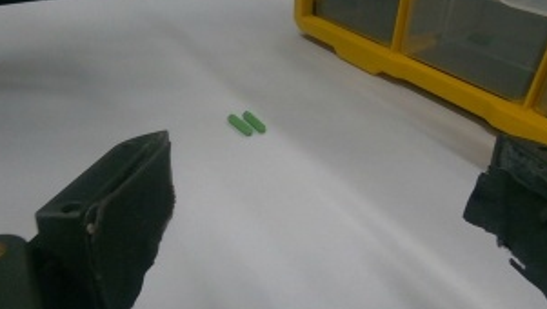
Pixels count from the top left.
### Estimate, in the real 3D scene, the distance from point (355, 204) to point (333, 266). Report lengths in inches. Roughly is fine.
2 in

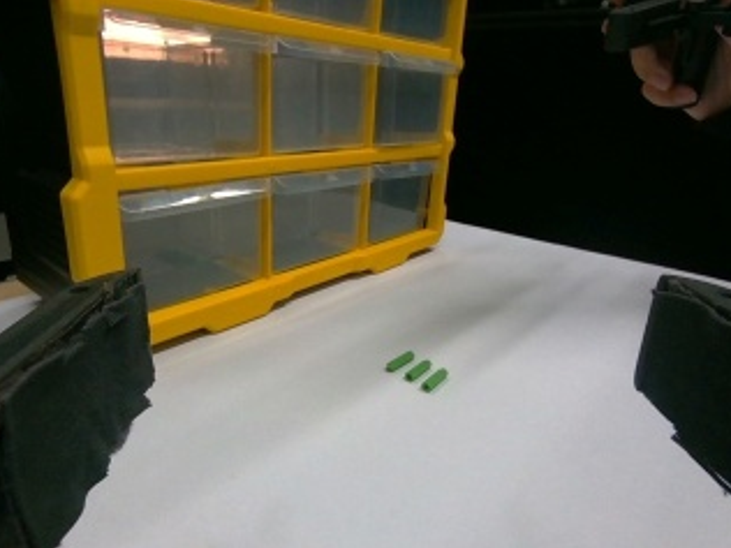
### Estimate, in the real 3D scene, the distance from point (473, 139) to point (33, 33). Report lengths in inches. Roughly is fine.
49 in

